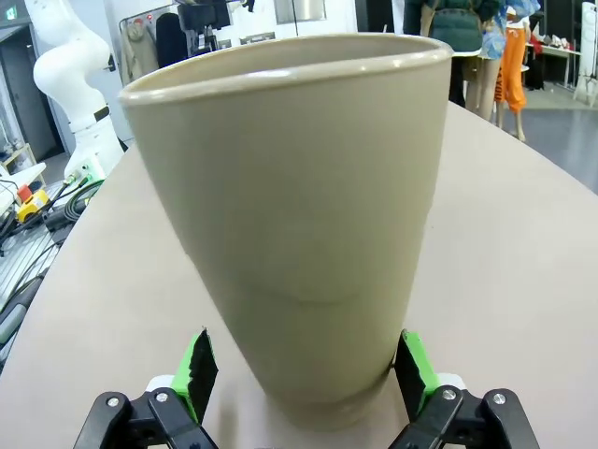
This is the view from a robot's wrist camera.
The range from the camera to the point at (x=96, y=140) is 725 millimetres.
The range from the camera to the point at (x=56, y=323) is 227 millimetres.
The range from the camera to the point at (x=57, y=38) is 568 millimetres.
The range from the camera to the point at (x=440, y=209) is 286 millimetres.
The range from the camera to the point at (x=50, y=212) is 648 millimetres.
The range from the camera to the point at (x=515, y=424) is 67 millimetres.
